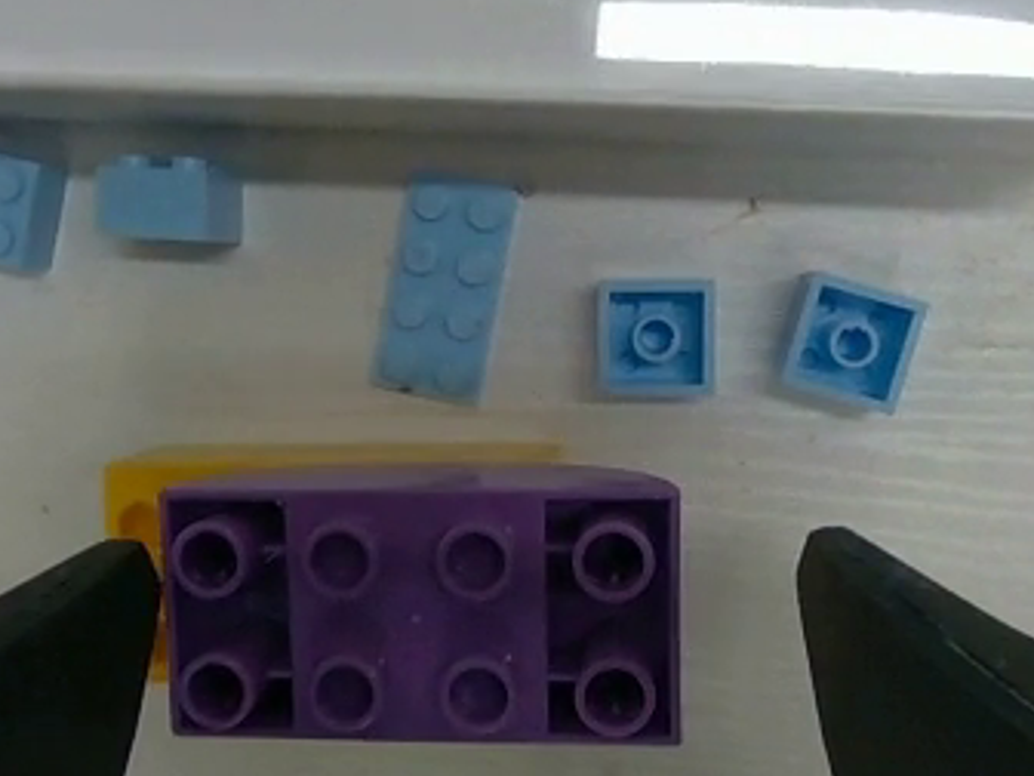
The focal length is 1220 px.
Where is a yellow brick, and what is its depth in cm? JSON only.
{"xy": [130, 485], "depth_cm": 17.0}
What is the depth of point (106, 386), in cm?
18.5
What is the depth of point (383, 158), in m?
0.177
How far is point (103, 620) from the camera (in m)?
0.133
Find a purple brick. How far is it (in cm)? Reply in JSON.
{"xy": [383, 602], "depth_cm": 14.5}
